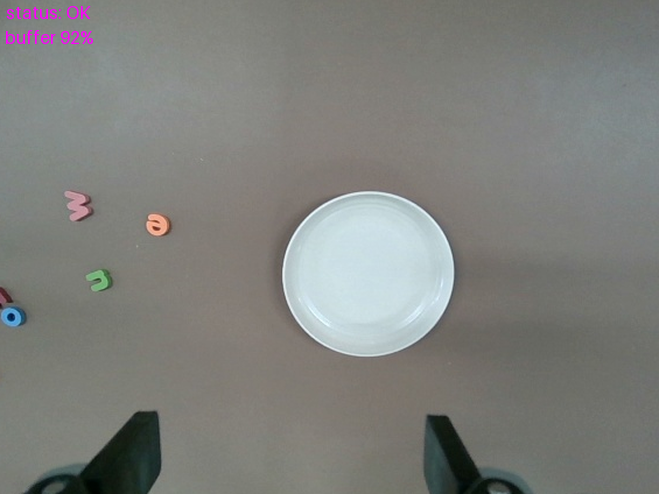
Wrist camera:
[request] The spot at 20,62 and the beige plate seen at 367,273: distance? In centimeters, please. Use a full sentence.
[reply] The distance of the spot at 20,62 from the beige plate seen at 367,273 is about 46.2 cm.
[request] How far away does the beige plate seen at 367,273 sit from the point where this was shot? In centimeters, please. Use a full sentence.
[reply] The camera depth at the beige plate seen at 367,273 is 54.2 cm.
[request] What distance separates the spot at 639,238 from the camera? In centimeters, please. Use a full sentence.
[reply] The spot at 639,238 lies at roughly 53.5 cm from the camera.
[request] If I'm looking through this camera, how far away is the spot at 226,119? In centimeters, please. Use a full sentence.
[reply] From the look of it, the spot at 226,119 is 51.5 cm from the camera.
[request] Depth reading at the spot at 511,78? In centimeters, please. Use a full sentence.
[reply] The range from the camera to the spot at 511,78 is 50.3 cm.
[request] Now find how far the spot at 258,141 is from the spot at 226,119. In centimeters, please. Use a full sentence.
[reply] The actual distance between the spot at 226,119 and the spot at 258,141 is close to 4.3 cm.
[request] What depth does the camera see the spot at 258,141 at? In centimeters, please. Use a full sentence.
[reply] The camera sees the spot at 258,141 at a depth of 51.9 cm.
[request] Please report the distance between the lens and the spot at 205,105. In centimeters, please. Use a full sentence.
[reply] The spot at 205,105 lies at roughly 51.2 cm from the camera.
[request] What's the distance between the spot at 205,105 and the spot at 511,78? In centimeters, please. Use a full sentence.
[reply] The estimated distance from the spot at 511,78 to the spot at 205,105 is 34.2 cm.
